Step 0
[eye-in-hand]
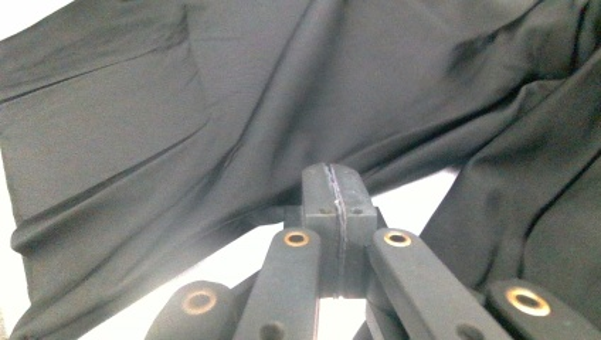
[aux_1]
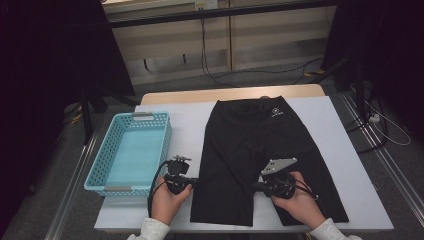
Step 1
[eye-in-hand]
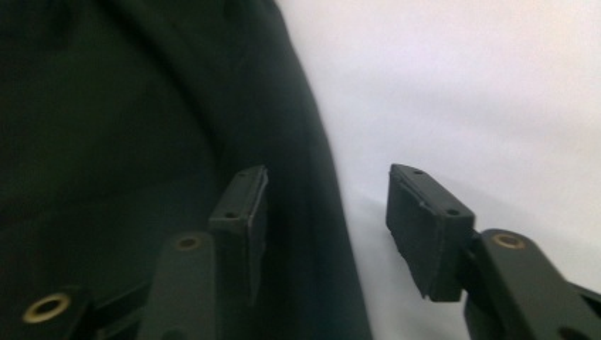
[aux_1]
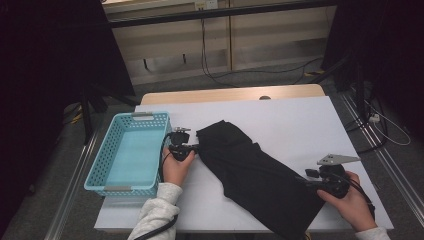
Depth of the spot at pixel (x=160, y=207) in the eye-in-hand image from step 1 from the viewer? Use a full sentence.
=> The range from the camera to the spot at pixel (x=160, y=207) in the eye-in-hand image from step 1 is 15.6 cm.
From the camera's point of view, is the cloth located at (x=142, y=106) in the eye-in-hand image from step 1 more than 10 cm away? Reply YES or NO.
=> YES.
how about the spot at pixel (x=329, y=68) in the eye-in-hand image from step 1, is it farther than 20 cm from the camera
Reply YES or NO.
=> NO.
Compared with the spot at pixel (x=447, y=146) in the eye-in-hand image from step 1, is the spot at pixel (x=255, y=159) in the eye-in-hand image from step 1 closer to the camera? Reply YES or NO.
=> NO.
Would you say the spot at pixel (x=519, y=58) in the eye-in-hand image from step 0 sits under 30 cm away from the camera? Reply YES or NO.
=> YES.
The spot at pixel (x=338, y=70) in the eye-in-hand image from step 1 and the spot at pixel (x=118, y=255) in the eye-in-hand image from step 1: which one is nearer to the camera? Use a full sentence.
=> When the spot at pixel (x=338, y=70) in the eye-in-hand image from step 1 and the spot at pixel (x=118, y=255) in the eye-in-hand image from step 1 are compared by distance to the camera, the closer is the spot at pixel (x=118, y=255) in the eye-in-hand image from step 1.
